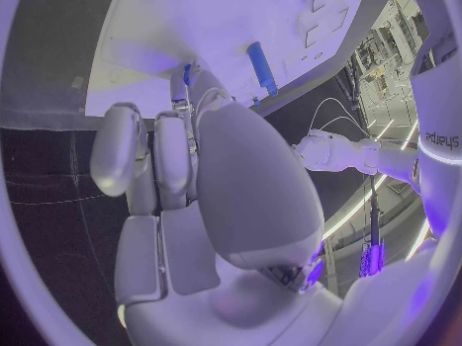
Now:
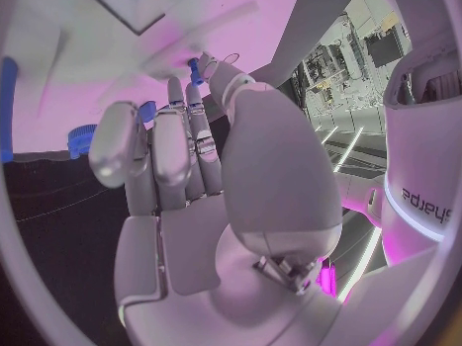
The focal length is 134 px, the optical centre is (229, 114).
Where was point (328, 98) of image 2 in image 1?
[383, 87]
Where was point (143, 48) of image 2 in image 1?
[292, 51]
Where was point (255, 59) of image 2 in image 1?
[327, 54]
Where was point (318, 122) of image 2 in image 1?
[373, 115]
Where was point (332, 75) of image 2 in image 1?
[385, 61]
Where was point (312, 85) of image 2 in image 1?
[365, 73]
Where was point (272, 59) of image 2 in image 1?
[335, 53]
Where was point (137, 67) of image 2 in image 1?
[284, 59]
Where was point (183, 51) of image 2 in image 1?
[303, 53]
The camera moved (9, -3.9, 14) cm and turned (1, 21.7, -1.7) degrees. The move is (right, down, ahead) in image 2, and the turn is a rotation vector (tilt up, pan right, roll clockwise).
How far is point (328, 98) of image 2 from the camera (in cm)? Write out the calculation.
In image 1: (383, 87)
Lens distortion: too large to triangulate
Estimated depth ≈ 288.9 cm
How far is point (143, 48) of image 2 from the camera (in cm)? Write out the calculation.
In image 1: (292, 51)
Lens distortion: too large to triangulate
Estimated depth ≈ 8.4 cm
